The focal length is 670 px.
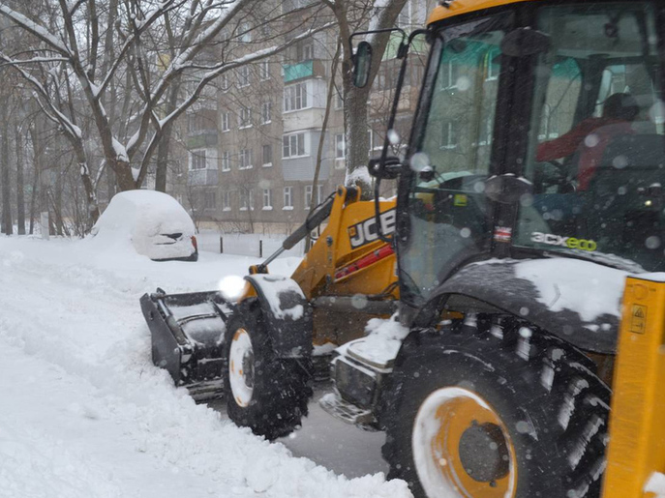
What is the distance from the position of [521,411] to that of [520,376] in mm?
130

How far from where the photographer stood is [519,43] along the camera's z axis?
2.86m

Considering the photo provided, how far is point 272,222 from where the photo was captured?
3413cm

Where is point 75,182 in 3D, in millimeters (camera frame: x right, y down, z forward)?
(-12389, -3225, 31724)

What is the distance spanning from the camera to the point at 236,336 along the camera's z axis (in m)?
4.68

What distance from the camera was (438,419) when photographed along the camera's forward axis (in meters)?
2.98

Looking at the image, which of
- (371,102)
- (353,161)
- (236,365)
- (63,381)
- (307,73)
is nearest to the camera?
(236,365)

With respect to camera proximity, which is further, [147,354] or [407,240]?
[147,354]

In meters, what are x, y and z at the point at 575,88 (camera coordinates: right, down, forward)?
(1.04, -0.69, 2.88)

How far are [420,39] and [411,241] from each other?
1.23 meters

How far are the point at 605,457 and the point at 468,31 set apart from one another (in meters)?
1.98

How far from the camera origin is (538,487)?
2.42m

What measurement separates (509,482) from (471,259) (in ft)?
3.53

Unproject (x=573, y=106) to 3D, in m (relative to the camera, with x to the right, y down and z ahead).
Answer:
(1.02, -0.61, 2.87)

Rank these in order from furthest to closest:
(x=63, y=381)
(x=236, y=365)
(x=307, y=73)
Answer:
(x=307, y=73), (x=63, y=381), (x=236, y=365)

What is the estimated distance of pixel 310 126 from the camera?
29.7 meters

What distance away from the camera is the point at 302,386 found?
14.1ft

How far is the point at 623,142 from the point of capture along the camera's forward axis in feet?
8.87

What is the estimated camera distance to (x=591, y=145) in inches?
110

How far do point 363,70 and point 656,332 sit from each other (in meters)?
1.97

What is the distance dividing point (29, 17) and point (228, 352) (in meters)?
14.6

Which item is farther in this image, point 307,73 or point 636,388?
point 307,73

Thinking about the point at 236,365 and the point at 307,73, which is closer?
the point at 236,365
